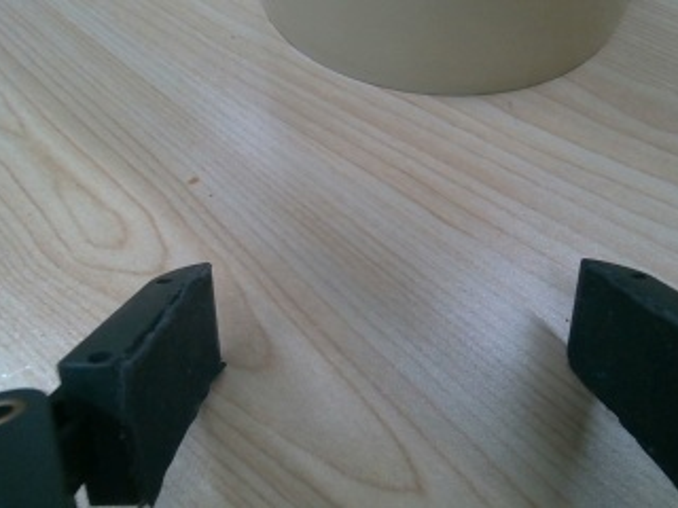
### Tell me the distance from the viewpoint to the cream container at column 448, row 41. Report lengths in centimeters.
12.6 centimeters from the camera.

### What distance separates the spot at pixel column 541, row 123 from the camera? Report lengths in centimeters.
Looks like 13.4 centimeters.

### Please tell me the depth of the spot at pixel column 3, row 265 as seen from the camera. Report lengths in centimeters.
The spot at pixel column 3, row 265 sits about 11.6 centimeters away.

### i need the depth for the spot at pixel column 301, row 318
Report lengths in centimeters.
Close to 10.7 centimeters.

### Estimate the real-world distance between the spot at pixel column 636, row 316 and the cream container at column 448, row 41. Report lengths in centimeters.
approx 9.1 centimeters

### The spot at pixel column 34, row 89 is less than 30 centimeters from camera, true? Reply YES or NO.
YES

